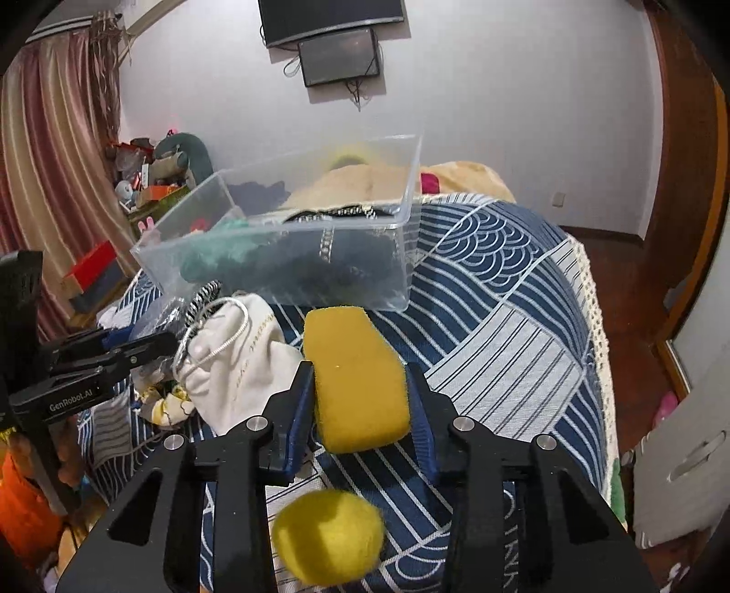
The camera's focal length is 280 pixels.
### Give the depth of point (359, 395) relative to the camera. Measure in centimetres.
10.4 cm

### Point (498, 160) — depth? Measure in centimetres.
106.2 cm

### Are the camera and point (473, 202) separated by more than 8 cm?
yes

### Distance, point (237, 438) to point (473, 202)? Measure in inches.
8.6 in

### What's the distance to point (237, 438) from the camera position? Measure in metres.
0.068 m

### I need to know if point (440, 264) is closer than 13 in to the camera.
yes

